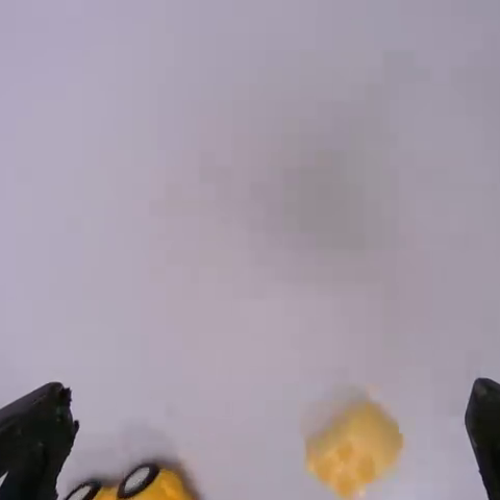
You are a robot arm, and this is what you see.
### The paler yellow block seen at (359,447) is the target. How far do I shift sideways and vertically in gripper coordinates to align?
right by 5.2 cm, down by 12.7 cm

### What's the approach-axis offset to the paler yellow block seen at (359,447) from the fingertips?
about 9.1 cm

